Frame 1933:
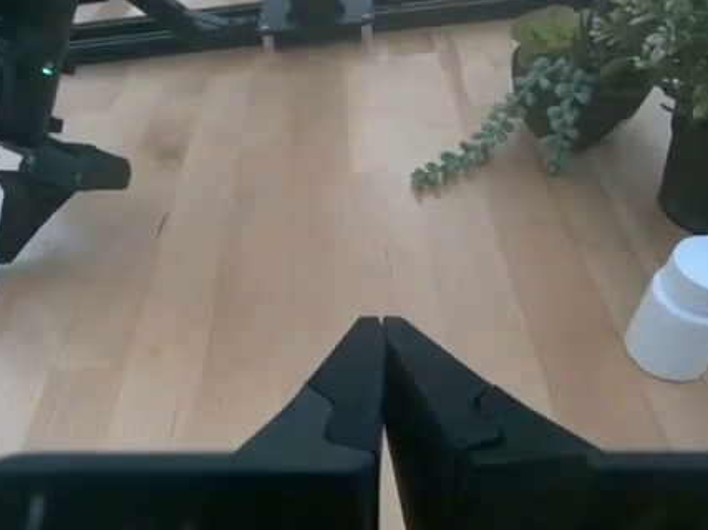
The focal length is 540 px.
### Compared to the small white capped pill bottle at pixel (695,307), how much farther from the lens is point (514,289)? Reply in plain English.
0.086 meters farther.

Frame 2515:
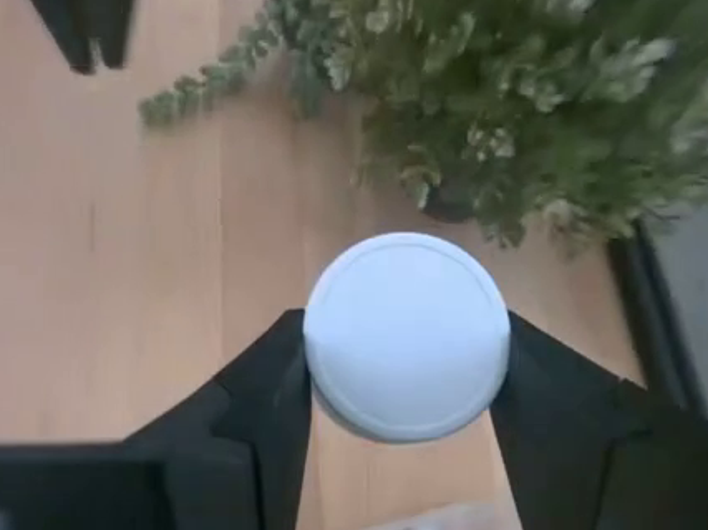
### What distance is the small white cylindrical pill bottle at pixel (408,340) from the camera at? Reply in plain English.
Maybe 0.091 meters.

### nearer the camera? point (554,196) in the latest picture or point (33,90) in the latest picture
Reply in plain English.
The closer one is point (554,196) in the latest picture.

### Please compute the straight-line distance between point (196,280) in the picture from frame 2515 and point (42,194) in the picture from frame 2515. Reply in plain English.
Around 0.107 meters.

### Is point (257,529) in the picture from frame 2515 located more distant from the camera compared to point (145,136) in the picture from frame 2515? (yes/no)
No.

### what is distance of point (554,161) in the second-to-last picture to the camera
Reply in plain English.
It's roughly 0.390 meters from the lens.

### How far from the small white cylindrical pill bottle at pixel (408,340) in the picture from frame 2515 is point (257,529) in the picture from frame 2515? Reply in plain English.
Roughly 0.038 meters in a straight line.

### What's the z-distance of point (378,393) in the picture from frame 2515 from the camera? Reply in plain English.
0.088 meters.

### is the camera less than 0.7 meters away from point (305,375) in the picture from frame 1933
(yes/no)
Yes.

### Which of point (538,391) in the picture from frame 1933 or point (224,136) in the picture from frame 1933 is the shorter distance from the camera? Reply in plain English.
Going with point (538,391) in the picture from frame 1933.

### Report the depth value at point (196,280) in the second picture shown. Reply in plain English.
It's 0.305 meters away.

